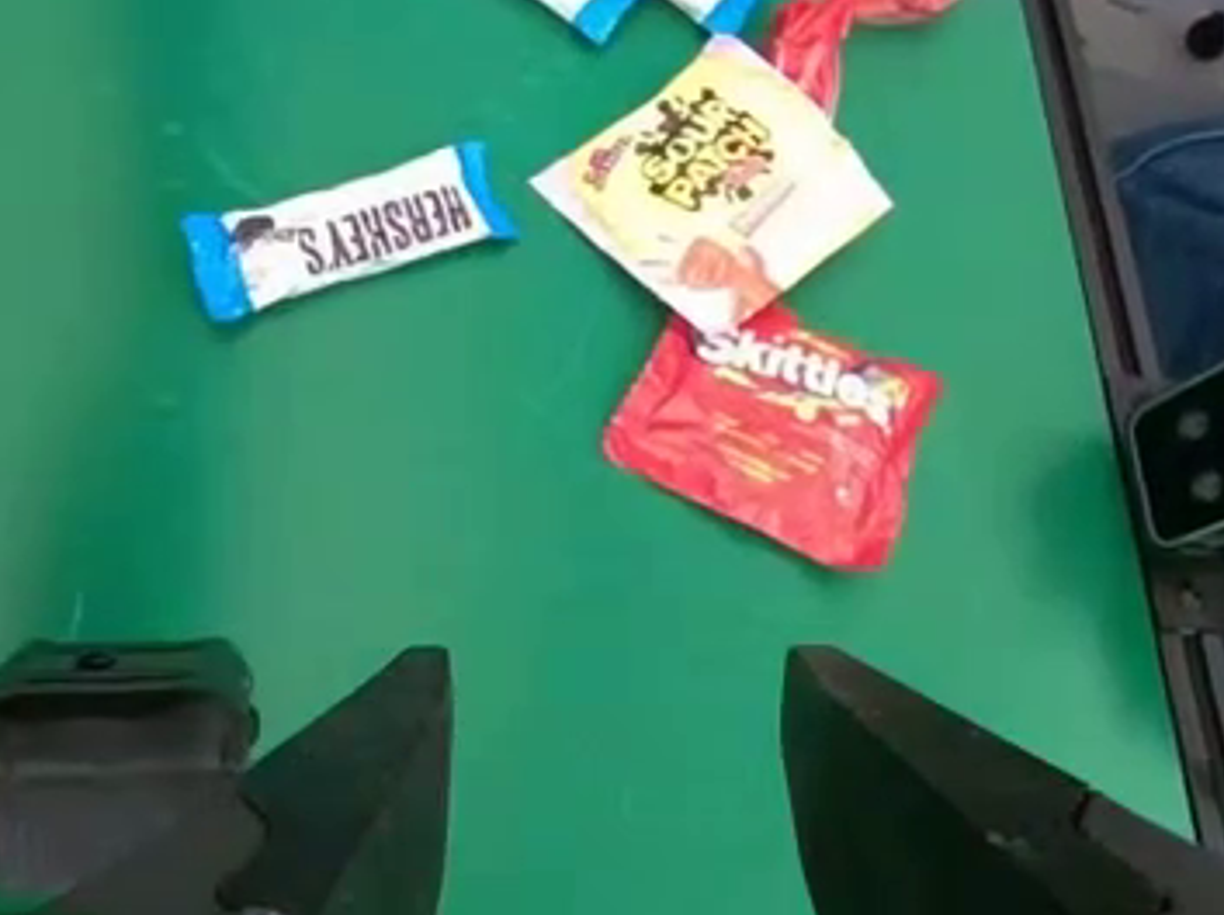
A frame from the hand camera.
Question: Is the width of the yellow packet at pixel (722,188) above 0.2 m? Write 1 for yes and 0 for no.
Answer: 0

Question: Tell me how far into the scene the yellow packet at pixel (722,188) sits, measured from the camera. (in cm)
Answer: 33.2

